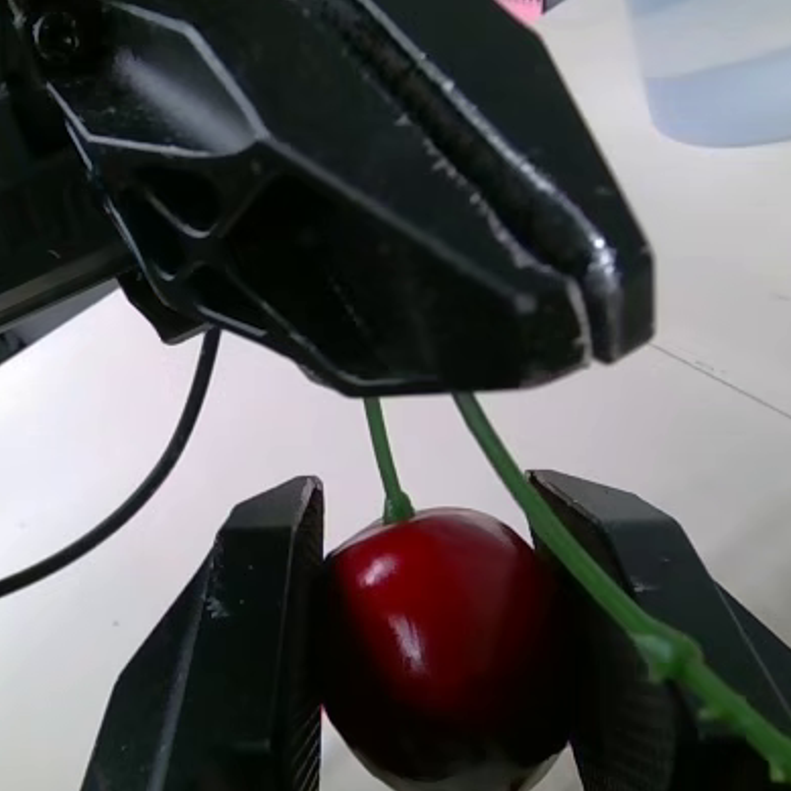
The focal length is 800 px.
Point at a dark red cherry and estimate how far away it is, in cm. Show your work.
Pixel: (440, 649)
Opposite edges: (320, 606), (560, 606)
Apparent span = 560 − 320 = 240 px
Real span ≈ 2.3 cm
Distance = focal length × real span / apparent span = 800 × 2.3 / 240 = 7.7 cm
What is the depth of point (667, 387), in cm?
34.1
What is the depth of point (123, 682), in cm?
6.4
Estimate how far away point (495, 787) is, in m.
0.07
